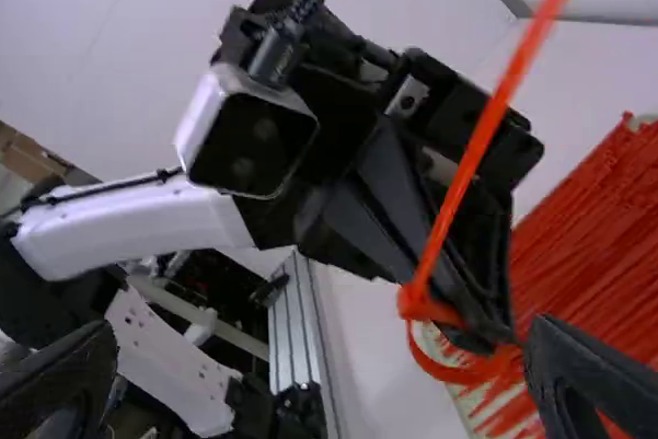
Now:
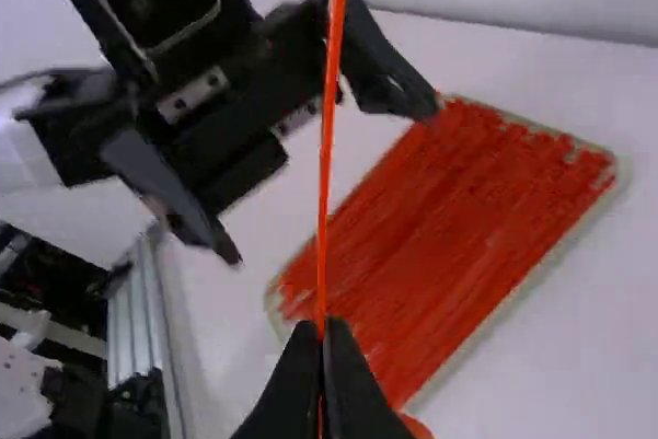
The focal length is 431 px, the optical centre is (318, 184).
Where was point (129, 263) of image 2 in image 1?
[286, 276]
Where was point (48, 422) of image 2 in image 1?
[231, 428]
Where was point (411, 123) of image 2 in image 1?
[593, 149]
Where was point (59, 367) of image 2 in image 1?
[240, 378]
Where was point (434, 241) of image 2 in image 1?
[630, 292]
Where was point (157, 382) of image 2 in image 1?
[316, 396]
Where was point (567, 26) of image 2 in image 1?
out of view
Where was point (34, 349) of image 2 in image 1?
[204, 344]
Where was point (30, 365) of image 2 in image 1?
[217, 375]
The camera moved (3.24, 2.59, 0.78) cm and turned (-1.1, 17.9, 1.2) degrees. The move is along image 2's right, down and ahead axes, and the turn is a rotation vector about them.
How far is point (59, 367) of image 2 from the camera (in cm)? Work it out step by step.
Same point in image 1: (240, 378)
Lens distortion: small
Corrected for the turn = (240, 378) rotated by (1.1, -17.9, -1.2) degrees = (94, 393)
Parallax in x = 94 - 59 = 35 px
Pixels from centre = 94 - 318 = -224 px
Depth = (focal length * move right - pixels from centre * move ahead) / parallax = (431 * 3.24 - (-224) * 0.78) / 35 = (1396.44 - (-174.72)) / 35 = 1571.16 / 35 = 44.9 cm
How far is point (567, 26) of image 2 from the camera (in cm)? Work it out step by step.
Same point in image 1: out of view, so can't triangulate
Depth by eye: about 51.4 cm
